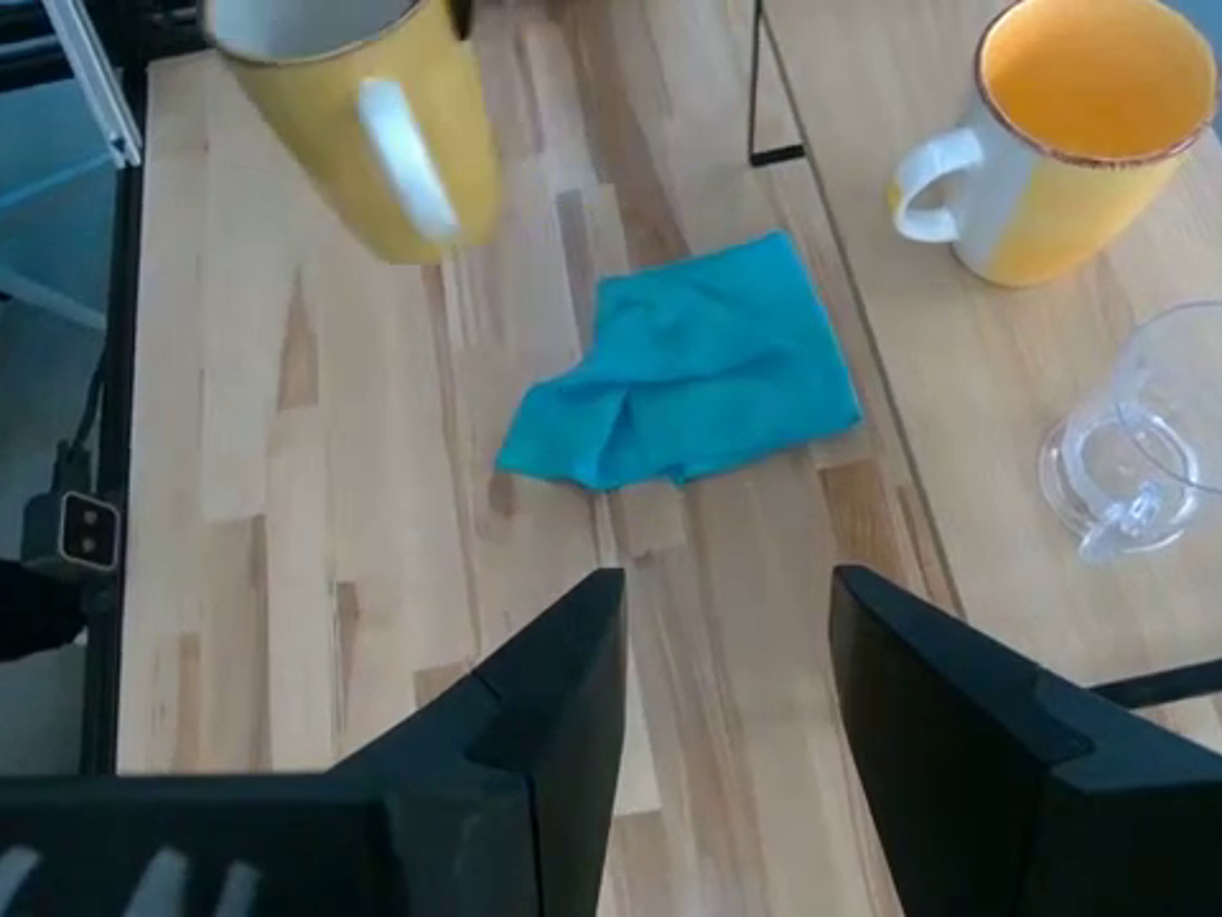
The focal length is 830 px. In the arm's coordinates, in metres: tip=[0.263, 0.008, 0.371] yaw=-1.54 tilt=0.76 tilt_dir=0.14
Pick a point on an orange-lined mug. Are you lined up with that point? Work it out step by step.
Orange-lined mug: at (1078, 128)
Where the gripper would land, going straight down: (746, 759)
Gap right in the picture ≈ 0.145 m
Gap up in the picture ≈ 0.233 m
Picture right, in the arm's axes = (cos(yaw), sin(yaw)) = (cos(-1.54), sin(-1.54)) = (0.031, -1.000)
Picture up, in the arm's axes = (-sin(yaw), cos(yaw)) = (1.000, 0.031)
Move = gap right · picture right + gap up · picture up = 0.145 · (0.031, -1.000) + 0.233 · (1.000, 0.031) = (0.237, -0.138) m
Target = tip + move = (0.263, 0.008) + (0.237, -0.138) = (0.500, -0.130) m
Length of the move = √(0.237² + (-0.138)²) = 0.274 m
Lined up (within 0.02 m)? 0.274 ≥ 0.02, so no
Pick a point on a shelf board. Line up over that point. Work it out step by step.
Shelf board: at (976, 383)
Where the gripper would land, going straight down: (746, 759)
Gap right in the picture ≈ 0.111 m
Gap up in the picture ≈ 0.155 m
Picture right, in the arm's axes = (cos(yaw), sin(yaw)) = (cos(-1.54), sin(-1.54)) = (0.031, -1.000)
Picture up, in the arm's axes = (-sin(yaw), cos(yaw)) = (1.000, 0.031)
Move = gap right · picture right + gap up · picture up = 0.111 · (0.031, -1.000) + 0.155 · (1.000, 0.031) = (0.158, -0.106) m
Target = tip + move = (0.263, 0.008) + (0.158, -0.106) = (0.421, -0.098) m
Length of the move = √(0.158² + (-0.106)²) = 0.190 m
Already lined up (within 0.02 m)? 0.190 ≥ 0.02, so no
